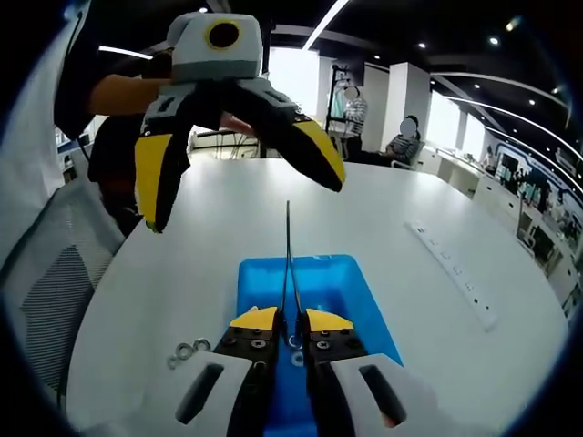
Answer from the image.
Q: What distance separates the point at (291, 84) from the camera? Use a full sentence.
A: The point at (291, 84) appears at a camera distance of 125.9 in.
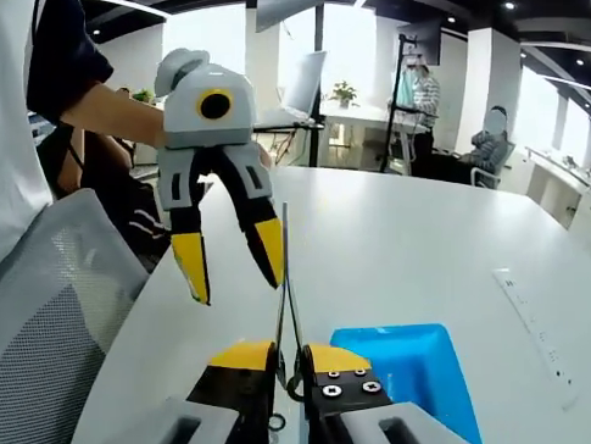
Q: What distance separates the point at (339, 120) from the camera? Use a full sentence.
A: The point at (339, 120) appears at a camera distance of 79.6 in.
